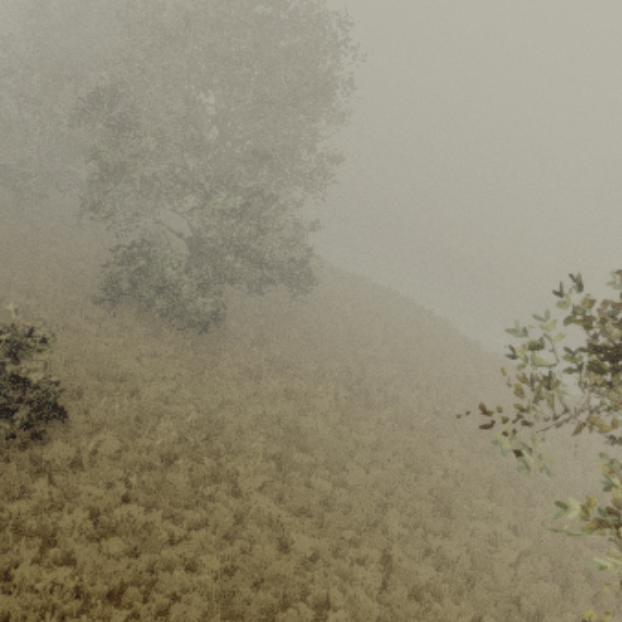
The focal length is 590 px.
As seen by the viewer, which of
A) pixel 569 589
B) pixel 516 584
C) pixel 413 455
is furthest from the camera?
pixel 413 455

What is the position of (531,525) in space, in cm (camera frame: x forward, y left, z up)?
(1671, -596, -574)

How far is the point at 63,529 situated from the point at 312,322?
1913 centimetres

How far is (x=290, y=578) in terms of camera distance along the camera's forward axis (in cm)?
1199

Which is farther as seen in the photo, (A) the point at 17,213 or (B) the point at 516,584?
(A) the point at 17,213

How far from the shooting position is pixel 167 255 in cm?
2199

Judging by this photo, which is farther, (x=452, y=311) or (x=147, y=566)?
(x=452, y=311)

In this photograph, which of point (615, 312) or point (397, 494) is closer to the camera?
point (615, 312)

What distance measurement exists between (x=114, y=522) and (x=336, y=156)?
18410mm

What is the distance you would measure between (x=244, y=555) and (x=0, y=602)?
171 inches

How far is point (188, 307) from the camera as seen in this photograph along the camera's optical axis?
2219cm

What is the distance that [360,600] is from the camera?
11.9 meters

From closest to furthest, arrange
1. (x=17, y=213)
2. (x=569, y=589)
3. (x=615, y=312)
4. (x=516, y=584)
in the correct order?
(x=615, y=312) → (x=516, y=584) → (x=569, y=589) → (x=17, y=213)

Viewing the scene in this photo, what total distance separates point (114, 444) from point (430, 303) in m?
34.7

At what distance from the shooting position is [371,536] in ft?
47.7

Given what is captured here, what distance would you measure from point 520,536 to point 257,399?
831cm

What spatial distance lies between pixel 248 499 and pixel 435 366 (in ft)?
53.2

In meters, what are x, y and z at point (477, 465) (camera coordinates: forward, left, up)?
(19.59, -5.36, -4.87)

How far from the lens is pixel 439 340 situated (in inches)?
1336

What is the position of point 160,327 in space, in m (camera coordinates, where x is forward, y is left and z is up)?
(22.57, 5.79, -0.55)

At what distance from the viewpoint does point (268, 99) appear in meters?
21.7

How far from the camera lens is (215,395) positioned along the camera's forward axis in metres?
18.4

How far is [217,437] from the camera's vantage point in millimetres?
16235
